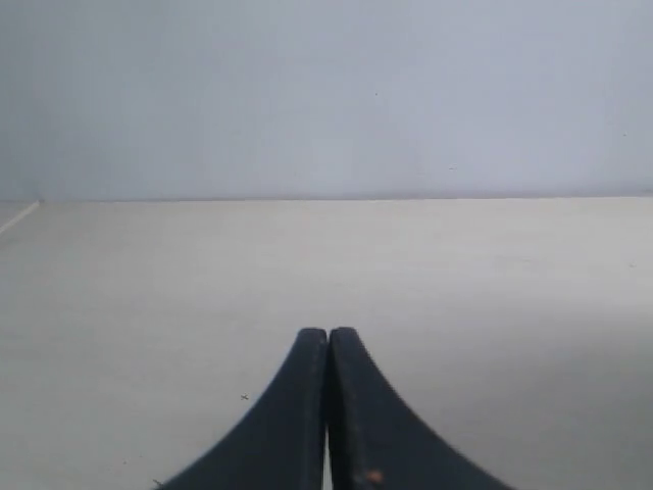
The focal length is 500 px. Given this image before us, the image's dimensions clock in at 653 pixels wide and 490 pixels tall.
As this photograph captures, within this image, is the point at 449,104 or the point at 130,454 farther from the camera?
the point at 449,104

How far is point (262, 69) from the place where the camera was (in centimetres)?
72.1

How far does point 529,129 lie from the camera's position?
665 mm

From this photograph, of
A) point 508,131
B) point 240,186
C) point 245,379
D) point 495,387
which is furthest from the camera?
point 240,186

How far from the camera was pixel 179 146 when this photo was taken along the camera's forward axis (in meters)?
0.850

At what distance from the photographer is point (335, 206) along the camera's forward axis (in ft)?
2.583

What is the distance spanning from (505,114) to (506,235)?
0.158 metres

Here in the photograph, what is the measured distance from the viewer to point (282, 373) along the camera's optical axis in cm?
9.3

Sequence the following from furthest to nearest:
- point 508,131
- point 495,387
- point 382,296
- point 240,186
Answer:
point 240,186 → point 508,131 → point 382,296 → point 495,387

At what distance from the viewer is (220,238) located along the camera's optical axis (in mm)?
780

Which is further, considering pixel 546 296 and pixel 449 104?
pixel 449 104

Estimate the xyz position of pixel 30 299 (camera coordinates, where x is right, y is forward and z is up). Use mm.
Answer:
(-434, 748, -109)

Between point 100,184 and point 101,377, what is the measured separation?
0.487m

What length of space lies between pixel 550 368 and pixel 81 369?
516 mm

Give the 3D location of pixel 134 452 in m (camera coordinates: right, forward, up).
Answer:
(-0.183, 0.487, -0.218)

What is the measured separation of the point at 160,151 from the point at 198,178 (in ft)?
0.252

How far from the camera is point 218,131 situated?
80.7 cm

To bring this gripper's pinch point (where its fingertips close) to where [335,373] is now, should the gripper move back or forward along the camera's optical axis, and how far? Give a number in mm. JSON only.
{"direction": "back", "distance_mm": 25}

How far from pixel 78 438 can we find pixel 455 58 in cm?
60.6

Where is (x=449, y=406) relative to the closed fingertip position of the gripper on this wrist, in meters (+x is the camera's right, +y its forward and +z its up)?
(0.111, 0.338, -0.131)

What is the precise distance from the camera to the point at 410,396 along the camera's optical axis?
1.557ft

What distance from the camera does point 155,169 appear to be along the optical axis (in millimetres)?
899

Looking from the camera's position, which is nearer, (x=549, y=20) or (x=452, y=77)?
(x=549, y=20)

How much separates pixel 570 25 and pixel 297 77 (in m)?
0.346

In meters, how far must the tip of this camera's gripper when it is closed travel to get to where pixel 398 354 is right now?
0.417

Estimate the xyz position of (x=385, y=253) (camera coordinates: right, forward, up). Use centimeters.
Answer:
(8.0, 66.2, -3.7)

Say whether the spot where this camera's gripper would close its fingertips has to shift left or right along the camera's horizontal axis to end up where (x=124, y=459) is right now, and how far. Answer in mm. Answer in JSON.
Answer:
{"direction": "left", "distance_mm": 191}
